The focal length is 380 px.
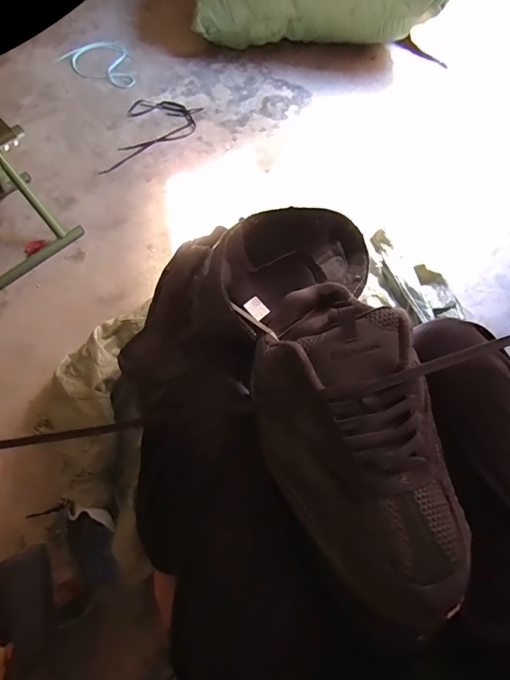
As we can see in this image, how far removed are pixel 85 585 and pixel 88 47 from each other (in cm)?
156.4

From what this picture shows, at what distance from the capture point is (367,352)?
26.6 cm

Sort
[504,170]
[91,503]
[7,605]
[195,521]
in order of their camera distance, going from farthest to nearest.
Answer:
[504,170] > [91,503] > [195,521] > [7,605]

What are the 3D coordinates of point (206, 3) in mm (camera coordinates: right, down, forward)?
(-148, -1031, 1165)

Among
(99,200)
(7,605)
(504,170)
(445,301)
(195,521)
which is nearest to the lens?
(7,605)

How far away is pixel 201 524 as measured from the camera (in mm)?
358

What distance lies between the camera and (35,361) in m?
0.829

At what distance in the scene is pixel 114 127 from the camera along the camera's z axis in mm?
1135

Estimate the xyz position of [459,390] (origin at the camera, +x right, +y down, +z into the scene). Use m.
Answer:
(0.165, 0.041, 0.307)

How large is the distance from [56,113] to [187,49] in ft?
1.728

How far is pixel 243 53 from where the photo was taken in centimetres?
128.2

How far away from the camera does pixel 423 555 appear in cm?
23.6

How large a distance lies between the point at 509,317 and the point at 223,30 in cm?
120.9

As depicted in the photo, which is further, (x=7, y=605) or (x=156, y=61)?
(x=156, y=61)

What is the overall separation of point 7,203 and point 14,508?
0.779 meters

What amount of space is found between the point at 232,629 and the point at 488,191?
4.341ft

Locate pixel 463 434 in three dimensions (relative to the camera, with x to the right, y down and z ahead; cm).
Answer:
(16.8, 7.6, 30.6)

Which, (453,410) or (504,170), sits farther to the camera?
(504,170)

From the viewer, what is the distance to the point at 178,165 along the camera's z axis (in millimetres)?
1072

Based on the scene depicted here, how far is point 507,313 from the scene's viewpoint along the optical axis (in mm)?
859

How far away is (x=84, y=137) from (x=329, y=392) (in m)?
1.206

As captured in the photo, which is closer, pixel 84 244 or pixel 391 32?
pixel 84 244

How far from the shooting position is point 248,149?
110.7 centimetres
